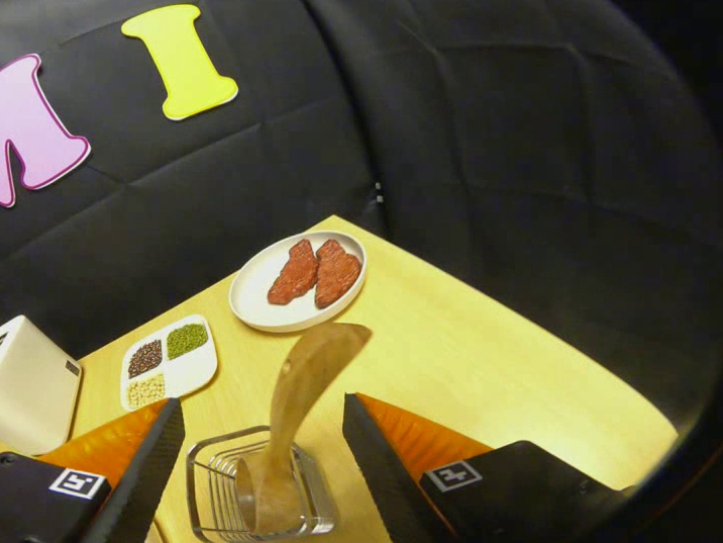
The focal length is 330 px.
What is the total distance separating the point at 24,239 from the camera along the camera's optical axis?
0.34 meters

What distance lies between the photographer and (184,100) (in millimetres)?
472

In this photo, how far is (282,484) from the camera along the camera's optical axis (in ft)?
0.46

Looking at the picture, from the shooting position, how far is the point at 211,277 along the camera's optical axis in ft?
2.09

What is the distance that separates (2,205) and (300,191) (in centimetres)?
64.4

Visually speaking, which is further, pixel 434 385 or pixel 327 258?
pixel 327 258

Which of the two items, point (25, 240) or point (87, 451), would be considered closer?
point (87, 451)

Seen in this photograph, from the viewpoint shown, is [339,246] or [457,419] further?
[339,246]

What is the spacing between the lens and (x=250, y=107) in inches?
22.46

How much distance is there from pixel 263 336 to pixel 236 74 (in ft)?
1.93

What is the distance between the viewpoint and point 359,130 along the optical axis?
30.59 inches

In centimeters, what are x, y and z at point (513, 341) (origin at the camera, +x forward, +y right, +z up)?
(29.8, 16.1, -7.8)

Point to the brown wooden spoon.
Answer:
(303,394)

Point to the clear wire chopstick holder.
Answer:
(256, 498)

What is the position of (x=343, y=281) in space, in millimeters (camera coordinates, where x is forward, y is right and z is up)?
(399, -21, -14)

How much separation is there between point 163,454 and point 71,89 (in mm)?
660

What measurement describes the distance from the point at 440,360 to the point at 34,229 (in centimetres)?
67.3

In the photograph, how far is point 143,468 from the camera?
0.07m

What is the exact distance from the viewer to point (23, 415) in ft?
0.64
